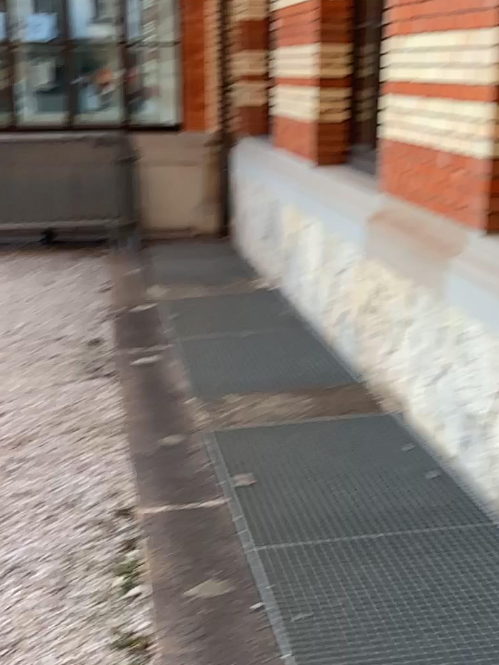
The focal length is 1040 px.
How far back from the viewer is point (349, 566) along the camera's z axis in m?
3.40

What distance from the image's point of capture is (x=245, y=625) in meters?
3.07

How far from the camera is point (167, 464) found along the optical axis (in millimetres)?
4387

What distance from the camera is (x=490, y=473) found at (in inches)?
160

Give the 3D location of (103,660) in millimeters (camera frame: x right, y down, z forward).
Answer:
(-422, 949, 2936)

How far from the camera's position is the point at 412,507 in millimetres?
3829

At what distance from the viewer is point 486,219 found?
4.49m

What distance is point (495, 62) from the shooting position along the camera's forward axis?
14.4 ft

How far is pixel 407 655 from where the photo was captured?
288 centimetres

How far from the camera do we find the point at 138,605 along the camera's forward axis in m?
3.23
